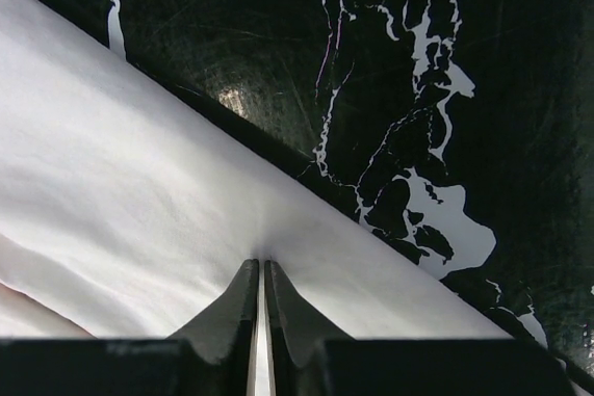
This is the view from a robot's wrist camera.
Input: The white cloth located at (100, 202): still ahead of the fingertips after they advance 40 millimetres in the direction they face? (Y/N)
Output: N
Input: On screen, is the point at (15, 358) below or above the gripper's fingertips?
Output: below
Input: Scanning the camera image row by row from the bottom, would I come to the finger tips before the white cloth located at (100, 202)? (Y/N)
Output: Y
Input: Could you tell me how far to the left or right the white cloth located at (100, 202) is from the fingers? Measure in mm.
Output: 59 millimetres left
